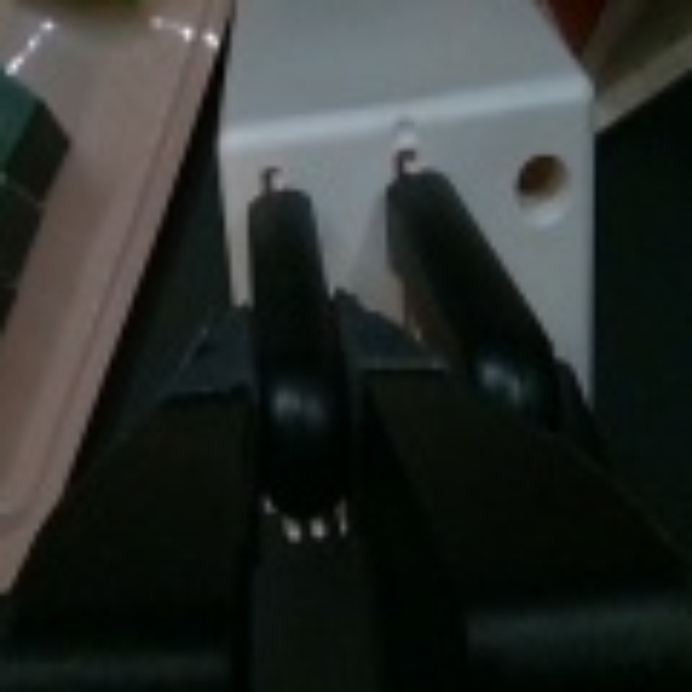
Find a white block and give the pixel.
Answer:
[406,60]

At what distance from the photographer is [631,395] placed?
301 mm

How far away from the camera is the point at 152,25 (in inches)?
11.89

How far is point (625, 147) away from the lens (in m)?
0.31

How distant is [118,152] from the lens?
297 millimetres

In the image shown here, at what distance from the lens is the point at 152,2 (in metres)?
0.30

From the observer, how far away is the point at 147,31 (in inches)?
11.88

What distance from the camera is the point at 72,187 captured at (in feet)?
0.97
